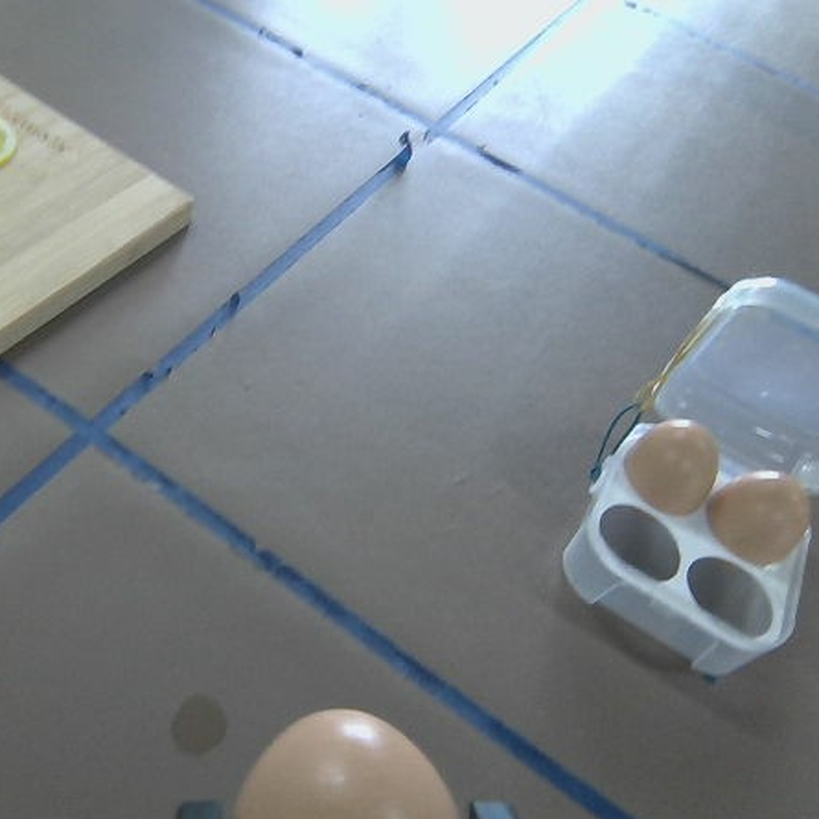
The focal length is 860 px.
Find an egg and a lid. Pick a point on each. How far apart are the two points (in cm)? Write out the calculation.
Egg: at (341, 768), depth ≈ 15.3 cm
Lid: at (773, 372), depth ≈ 41.2 cm
Difference across the image ≈ 23.8 cm
Depth difference = 41.2 − 15.3 = 25.9 cm
Distance = √(difference across the image² + depth difference²) = √(23.8² + 25.9²) = 35.2 cm
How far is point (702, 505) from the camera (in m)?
0.422
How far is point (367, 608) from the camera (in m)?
0.397
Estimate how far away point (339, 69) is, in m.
0.715
